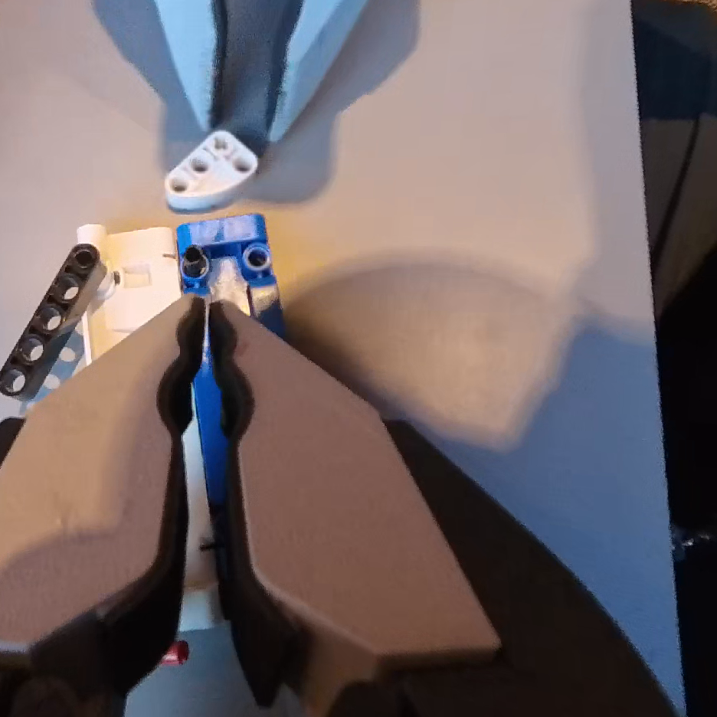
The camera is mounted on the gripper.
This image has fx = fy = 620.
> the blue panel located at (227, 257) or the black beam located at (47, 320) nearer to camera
The black beam is nearer.
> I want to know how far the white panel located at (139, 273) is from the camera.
Estimated at 14.9 centimetres.
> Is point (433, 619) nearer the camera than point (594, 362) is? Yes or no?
yes
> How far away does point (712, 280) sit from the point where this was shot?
I'd say 29.7 centimetres.
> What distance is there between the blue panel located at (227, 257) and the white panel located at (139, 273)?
Around 2.3 centimetres.
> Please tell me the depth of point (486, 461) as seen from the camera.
Point (486, 461) sits about 17.2 centimetres away.
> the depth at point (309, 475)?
8.6 centimetres, roughly.
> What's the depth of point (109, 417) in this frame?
It's roughly 8.9 centimetres from the lens.
